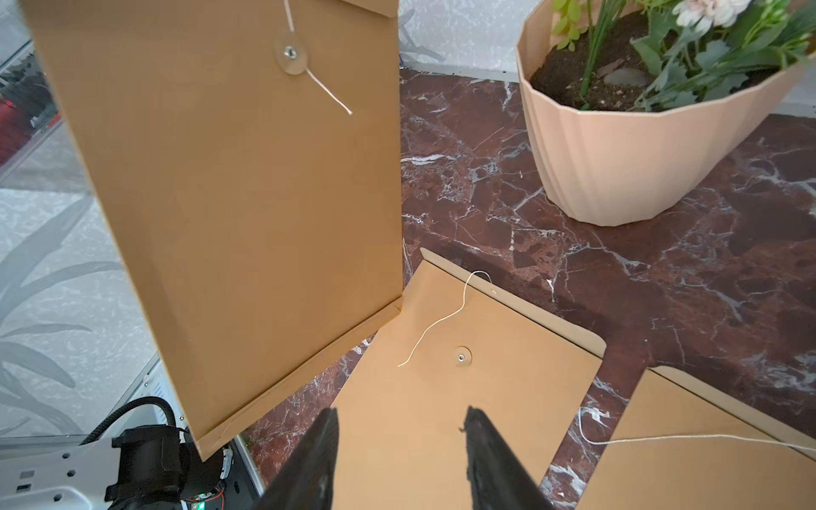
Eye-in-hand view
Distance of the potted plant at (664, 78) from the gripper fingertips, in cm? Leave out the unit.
29.6
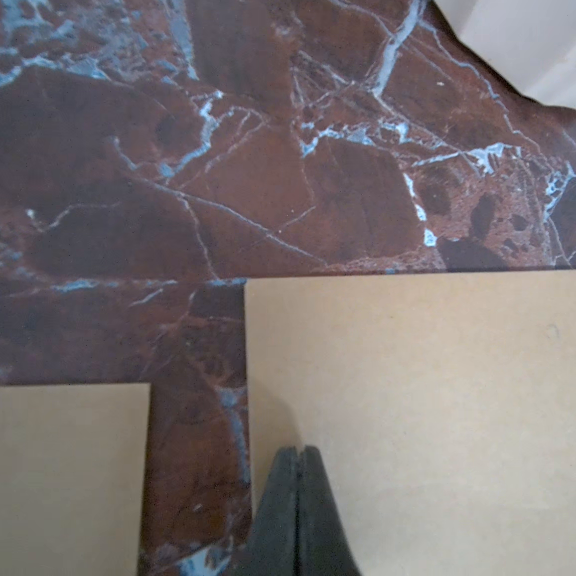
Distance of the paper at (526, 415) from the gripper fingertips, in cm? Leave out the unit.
8.6
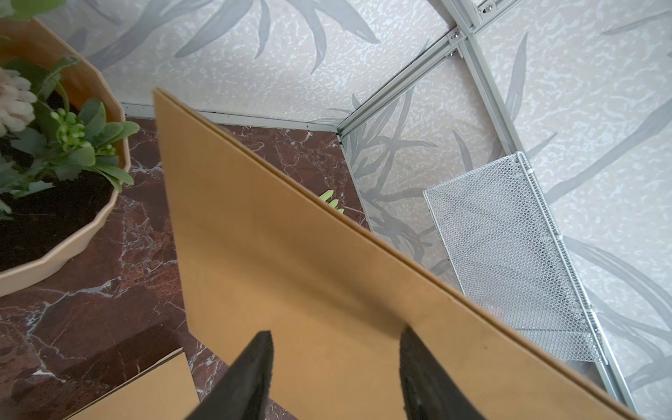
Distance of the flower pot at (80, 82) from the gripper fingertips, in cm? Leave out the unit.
26.4
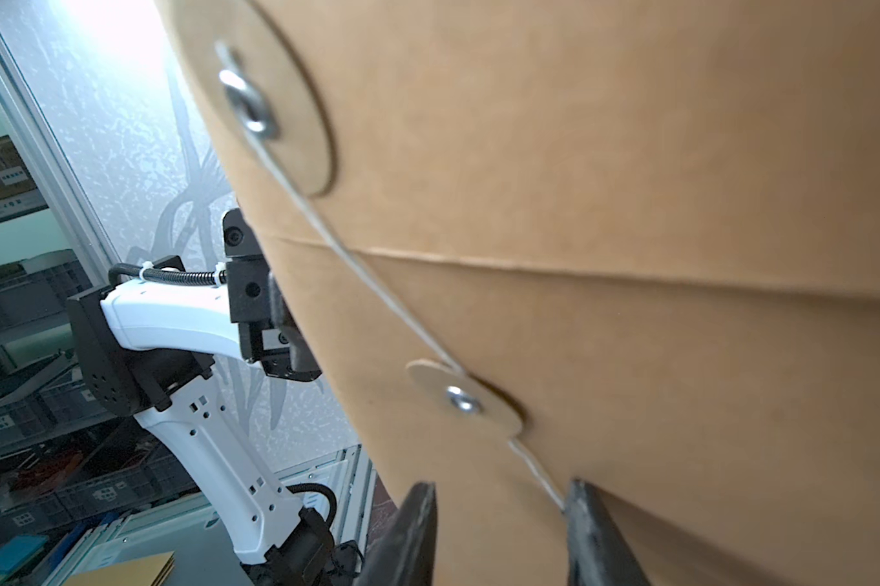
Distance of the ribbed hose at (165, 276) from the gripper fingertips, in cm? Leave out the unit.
40.2
